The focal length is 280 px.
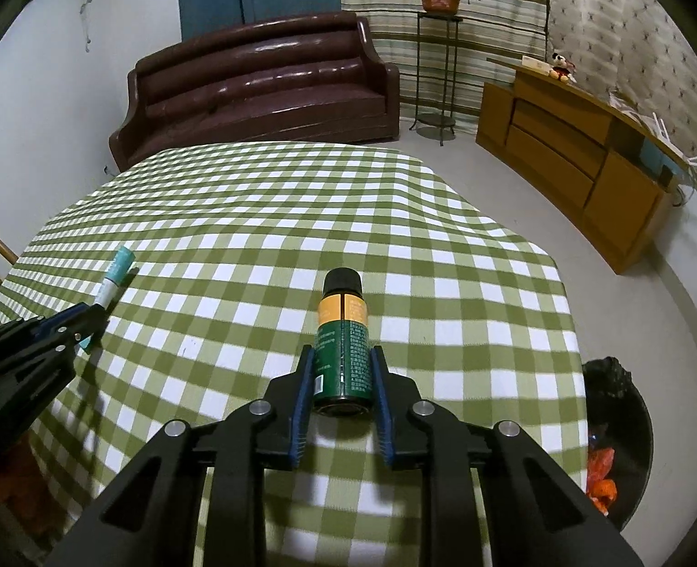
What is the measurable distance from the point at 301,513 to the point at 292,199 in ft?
0.76

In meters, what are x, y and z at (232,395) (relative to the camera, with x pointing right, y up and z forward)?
(-0.055, -0.053, 0.118)

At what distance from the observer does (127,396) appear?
0.11 meters

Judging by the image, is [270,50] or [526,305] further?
[270,50]

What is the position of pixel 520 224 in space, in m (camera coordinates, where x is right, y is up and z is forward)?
(0.743, 0.258, 1.041)

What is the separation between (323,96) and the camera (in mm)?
1372

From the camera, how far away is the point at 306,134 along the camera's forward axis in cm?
142.5

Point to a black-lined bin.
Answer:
(627,402)

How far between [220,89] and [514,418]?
6.562 feet

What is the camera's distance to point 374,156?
30.1cm

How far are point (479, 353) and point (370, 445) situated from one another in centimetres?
6.6

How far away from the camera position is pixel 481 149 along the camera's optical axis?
5.002 ft

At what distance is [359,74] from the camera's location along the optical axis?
1.50 metres

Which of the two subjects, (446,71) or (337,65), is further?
(337,65)

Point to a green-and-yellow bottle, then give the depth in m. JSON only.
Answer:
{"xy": [342, 342], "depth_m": 0.106}

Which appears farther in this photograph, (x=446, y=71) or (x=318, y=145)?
(x=446, y=71)

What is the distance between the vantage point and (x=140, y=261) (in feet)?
0.60

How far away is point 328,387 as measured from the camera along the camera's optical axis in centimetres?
9.4

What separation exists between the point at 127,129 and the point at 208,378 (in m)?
1.83
